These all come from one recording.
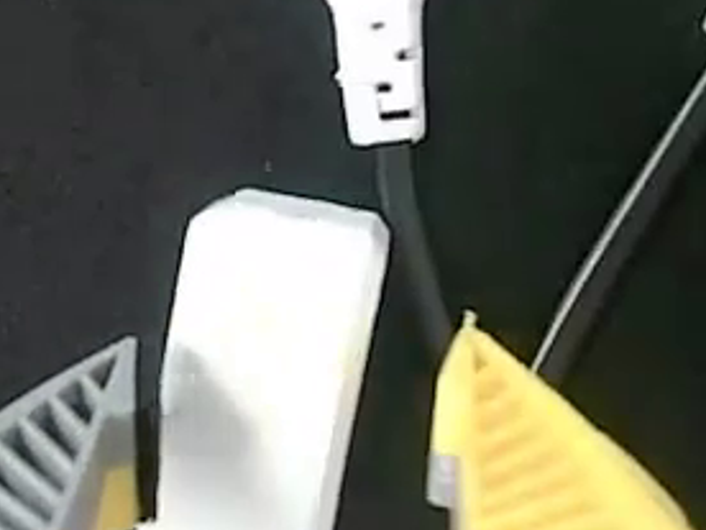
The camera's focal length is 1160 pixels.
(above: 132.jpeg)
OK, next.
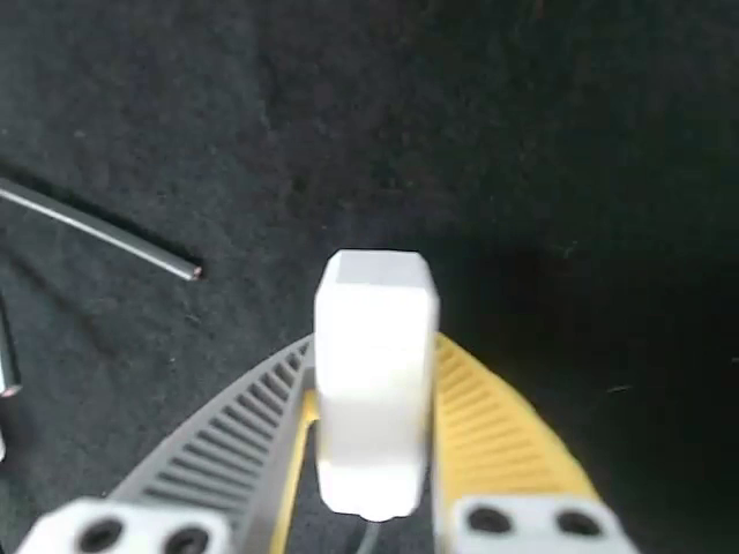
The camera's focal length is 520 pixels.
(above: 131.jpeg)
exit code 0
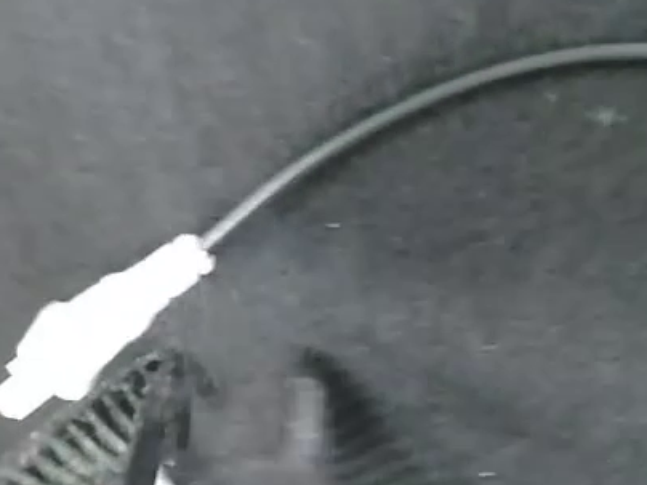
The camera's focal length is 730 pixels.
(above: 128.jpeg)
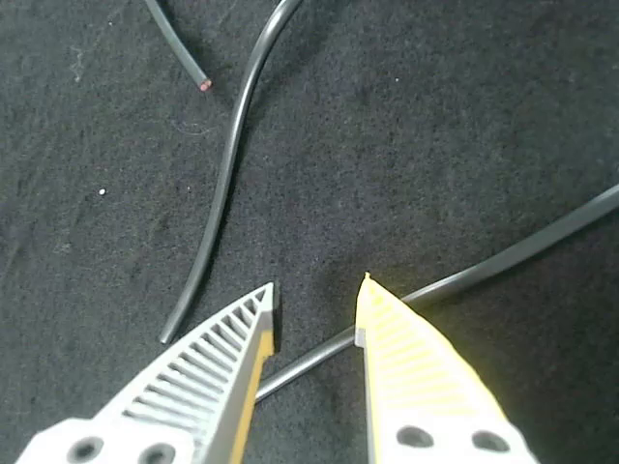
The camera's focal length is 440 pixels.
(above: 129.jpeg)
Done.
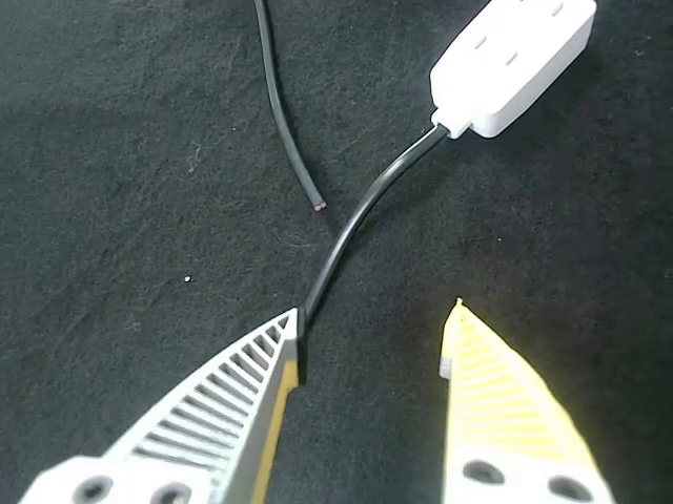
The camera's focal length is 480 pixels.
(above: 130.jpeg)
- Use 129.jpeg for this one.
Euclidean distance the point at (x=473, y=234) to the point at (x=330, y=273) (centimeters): 4
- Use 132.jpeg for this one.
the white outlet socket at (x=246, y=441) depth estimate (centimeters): 13
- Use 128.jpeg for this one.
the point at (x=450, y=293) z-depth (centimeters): 14
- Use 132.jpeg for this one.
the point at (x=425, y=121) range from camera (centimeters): 15
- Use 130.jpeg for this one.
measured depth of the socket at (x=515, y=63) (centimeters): 15
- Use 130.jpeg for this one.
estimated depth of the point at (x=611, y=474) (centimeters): 13
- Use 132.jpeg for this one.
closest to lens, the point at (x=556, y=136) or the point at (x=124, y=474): point at (x=124, y=474)
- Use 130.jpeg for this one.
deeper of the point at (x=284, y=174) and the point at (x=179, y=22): point at (x=179, y=22)
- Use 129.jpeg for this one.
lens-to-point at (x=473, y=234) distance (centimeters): 12
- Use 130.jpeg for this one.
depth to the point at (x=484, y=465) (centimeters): 8
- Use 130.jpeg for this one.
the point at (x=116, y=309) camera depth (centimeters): 19
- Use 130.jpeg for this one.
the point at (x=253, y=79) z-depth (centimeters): 20
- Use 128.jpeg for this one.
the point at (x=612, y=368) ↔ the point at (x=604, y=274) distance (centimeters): 2
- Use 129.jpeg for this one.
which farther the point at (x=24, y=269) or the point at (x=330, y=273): point at (x=24, y=269)
